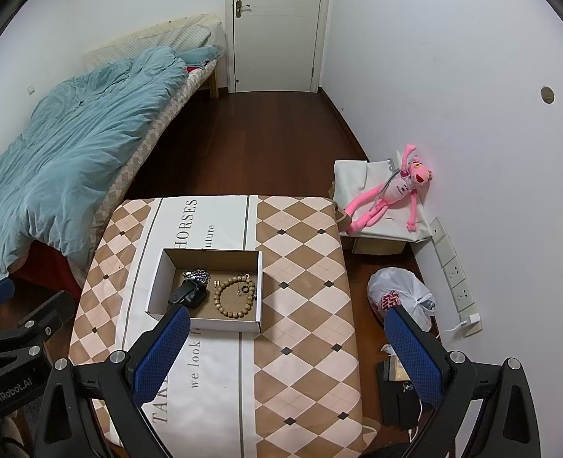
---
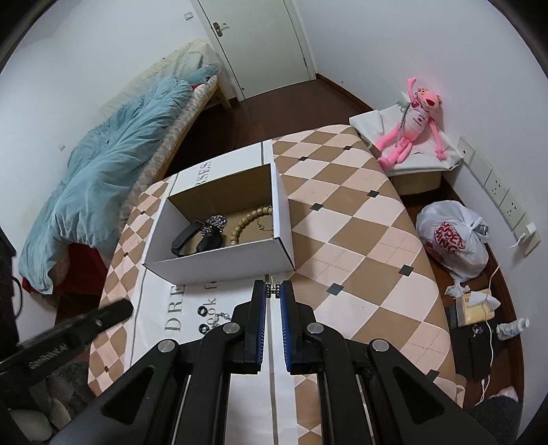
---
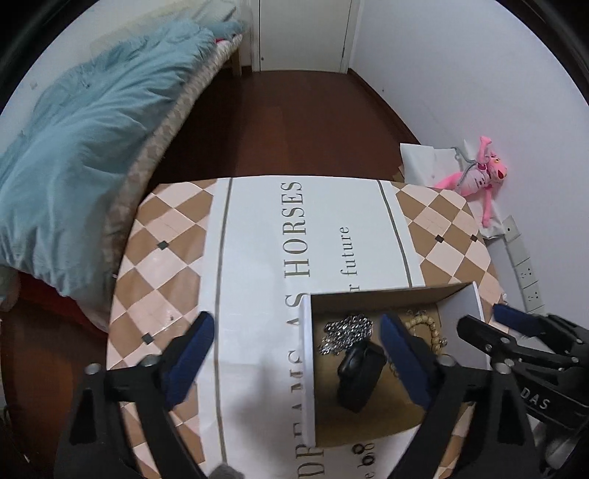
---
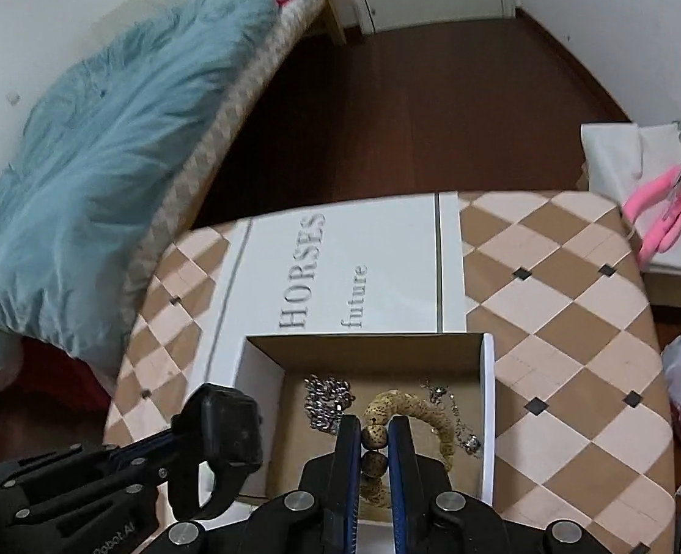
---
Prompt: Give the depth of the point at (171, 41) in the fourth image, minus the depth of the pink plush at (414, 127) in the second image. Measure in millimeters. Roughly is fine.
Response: 654

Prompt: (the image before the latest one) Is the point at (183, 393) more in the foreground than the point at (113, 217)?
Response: yep

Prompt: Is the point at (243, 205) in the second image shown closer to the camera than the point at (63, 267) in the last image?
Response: yep

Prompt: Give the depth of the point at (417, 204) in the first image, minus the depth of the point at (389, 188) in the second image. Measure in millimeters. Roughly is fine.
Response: 552

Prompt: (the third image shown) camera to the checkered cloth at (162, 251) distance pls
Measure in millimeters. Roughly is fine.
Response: 253

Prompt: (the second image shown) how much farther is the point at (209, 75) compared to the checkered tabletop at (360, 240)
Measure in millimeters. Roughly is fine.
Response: 1218

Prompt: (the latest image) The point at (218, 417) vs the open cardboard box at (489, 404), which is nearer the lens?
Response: point at (218, 417)

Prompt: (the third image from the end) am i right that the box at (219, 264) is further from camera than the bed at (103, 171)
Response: nope

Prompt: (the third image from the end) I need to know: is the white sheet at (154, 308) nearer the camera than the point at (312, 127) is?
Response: yep

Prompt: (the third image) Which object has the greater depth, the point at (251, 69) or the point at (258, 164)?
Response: point at (251, 69)

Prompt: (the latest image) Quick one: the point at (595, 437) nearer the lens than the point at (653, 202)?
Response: yep

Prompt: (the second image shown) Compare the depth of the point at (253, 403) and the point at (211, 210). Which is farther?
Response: point at (211, 210)

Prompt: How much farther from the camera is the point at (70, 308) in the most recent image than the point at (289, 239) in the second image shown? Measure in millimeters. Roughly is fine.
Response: 157

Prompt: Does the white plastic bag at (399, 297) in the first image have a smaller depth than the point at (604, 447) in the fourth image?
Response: nope

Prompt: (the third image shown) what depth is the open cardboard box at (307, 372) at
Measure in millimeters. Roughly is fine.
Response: 141

